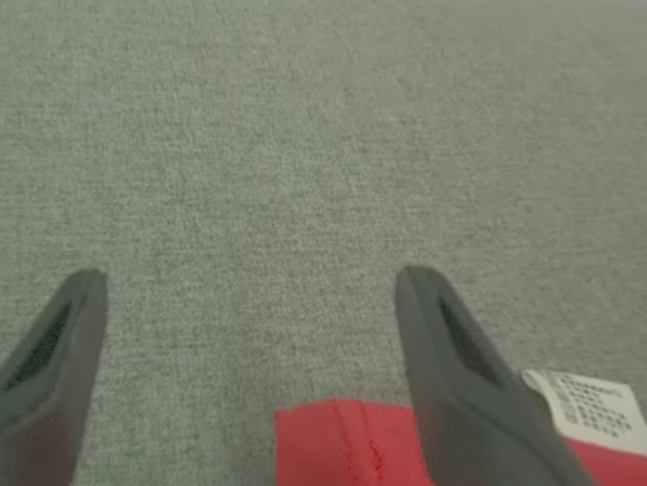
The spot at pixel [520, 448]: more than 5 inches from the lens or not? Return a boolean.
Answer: false
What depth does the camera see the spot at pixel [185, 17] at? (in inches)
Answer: about 9.7 inches
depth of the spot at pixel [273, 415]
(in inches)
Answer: about 6.0 inches
